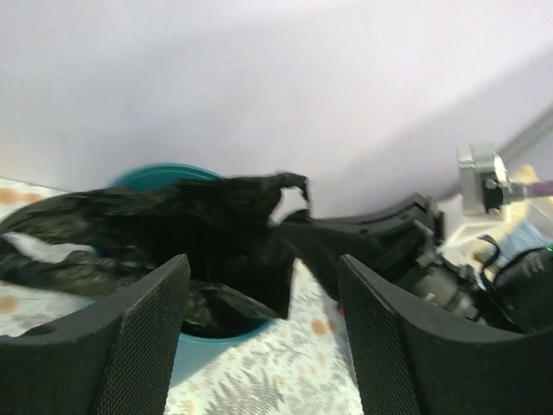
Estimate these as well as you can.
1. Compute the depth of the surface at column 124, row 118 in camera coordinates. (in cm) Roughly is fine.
about 60 cm
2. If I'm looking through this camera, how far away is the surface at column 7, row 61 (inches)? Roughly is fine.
about 19 in
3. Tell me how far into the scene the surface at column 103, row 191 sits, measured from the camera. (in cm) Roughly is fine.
about 35 cm
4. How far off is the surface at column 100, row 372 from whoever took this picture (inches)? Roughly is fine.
about 3 in
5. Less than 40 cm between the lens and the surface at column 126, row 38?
no
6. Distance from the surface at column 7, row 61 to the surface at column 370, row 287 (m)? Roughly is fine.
about 0.59 m
